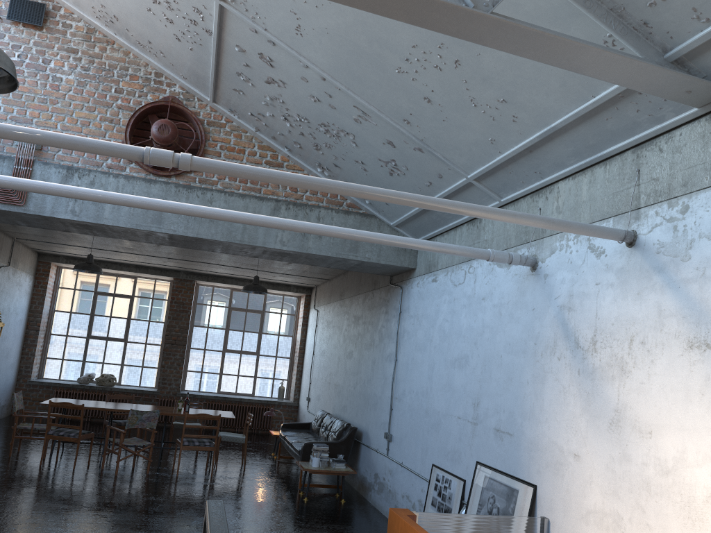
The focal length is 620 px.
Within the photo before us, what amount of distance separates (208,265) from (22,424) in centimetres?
521

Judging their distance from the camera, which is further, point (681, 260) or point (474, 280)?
point (474, 280)

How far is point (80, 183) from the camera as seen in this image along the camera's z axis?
7.64 metres

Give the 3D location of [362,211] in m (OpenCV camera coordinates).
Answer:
(0.10, -0.77, 8.63)

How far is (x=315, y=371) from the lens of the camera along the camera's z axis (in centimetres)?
1462

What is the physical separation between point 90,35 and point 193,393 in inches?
397

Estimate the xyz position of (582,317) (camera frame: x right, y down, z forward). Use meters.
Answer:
(1.74, 0.39, 4.74)

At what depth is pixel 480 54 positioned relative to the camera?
14.6 ft

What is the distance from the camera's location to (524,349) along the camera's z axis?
18.1 ft

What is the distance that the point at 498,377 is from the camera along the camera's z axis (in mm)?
5903

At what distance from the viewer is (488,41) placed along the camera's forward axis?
11.1 feet

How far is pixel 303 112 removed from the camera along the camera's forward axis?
22.8 ft

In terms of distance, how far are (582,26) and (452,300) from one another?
3977mm

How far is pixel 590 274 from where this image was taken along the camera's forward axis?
4.71m

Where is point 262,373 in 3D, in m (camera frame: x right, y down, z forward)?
(-2.56, 2.92, 16.87)

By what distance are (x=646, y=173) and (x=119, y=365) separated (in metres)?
14.6

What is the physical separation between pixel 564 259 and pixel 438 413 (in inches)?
112

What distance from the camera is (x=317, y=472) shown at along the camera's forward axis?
8942mm

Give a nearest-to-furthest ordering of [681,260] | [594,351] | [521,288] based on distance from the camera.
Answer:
[681,260] → [594,351] → [521,288]

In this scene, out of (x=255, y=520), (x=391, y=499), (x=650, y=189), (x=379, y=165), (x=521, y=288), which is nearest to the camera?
(x=650, y=189)

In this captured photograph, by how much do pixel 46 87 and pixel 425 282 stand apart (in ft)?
17.9

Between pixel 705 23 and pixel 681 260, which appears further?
pixel 681 260
